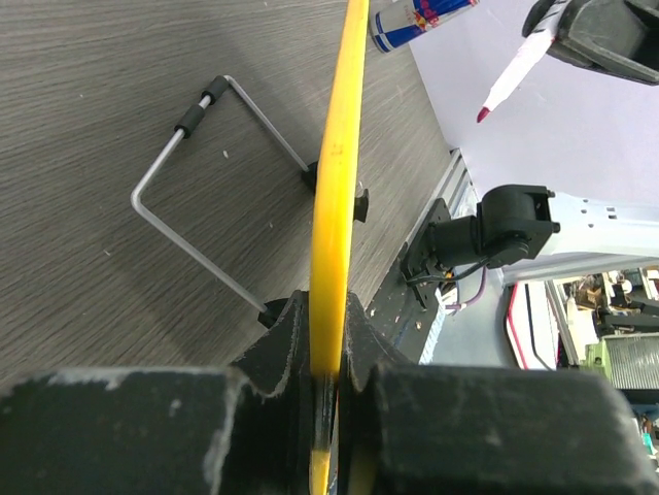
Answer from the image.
Input: What is the distance that the fingertips are from the marker near (541, 38)? In cm, please.
Output: Looks like 14.8 cm.
